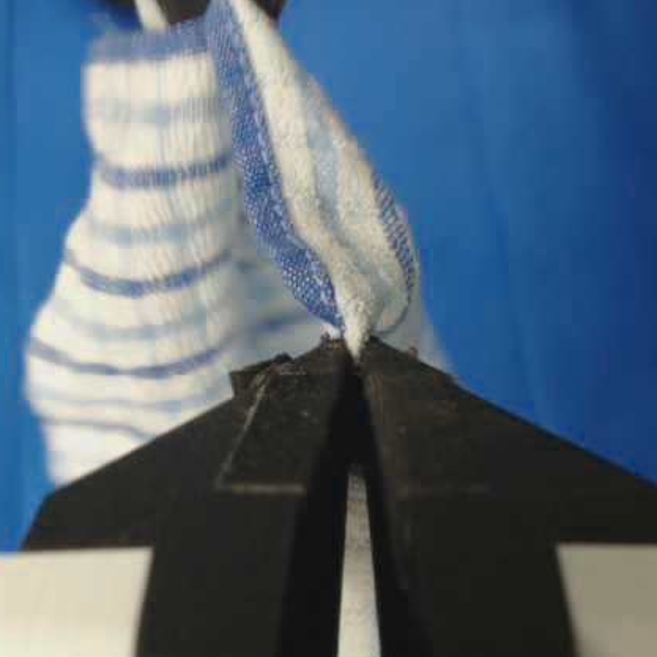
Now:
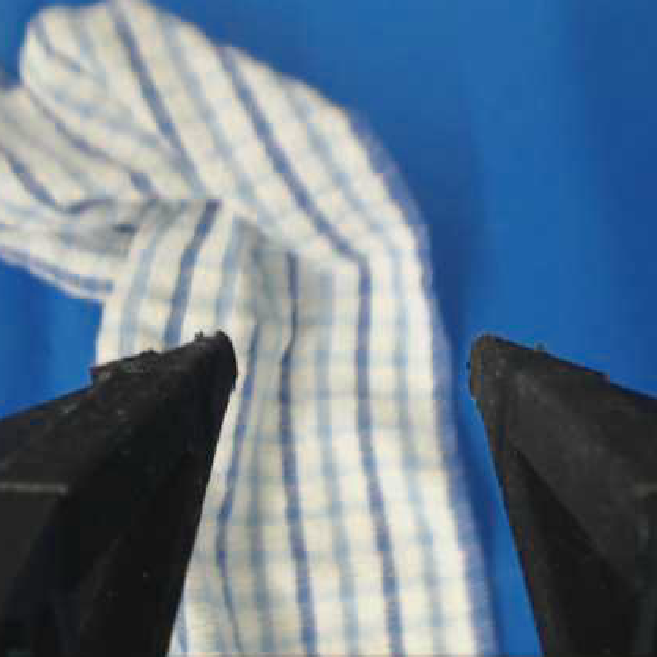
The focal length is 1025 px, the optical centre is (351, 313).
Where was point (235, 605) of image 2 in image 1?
out of view
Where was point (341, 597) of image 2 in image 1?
out of view
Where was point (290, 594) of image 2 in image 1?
out of view
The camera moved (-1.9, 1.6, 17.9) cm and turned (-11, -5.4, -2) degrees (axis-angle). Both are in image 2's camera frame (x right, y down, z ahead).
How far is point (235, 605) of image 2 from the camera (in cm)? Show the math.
Same point in image 1: out of view, so can't triangulate
Estimated depth ≈ 31.9 cm
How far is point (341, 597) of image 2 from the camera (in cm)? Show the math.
Same point in image 1: out of view, so can't triangulate
Estimated depth ≈ 32.1 cm
